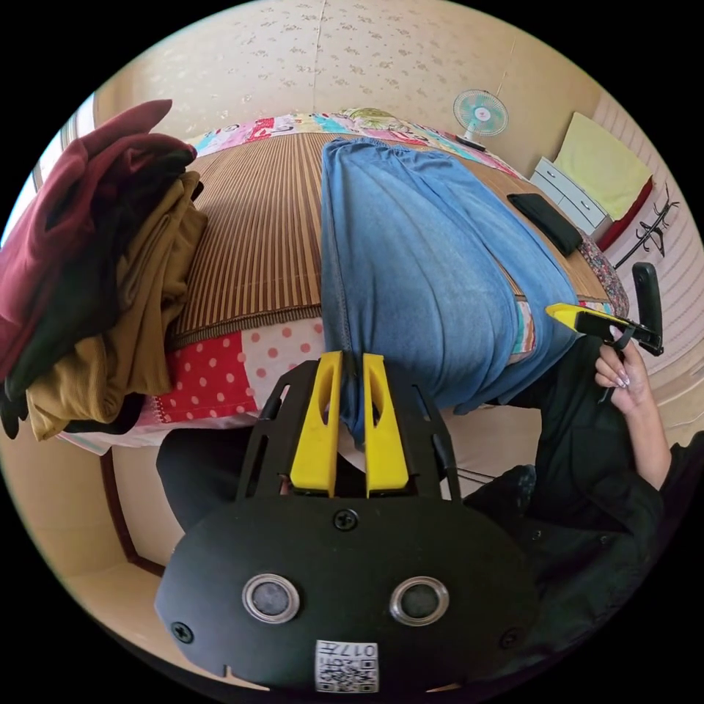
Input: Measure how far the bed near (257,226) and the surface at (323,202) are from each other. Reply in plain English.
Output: It's about 10.4 cm.
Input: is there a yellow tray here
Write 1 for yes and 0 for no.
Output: 0
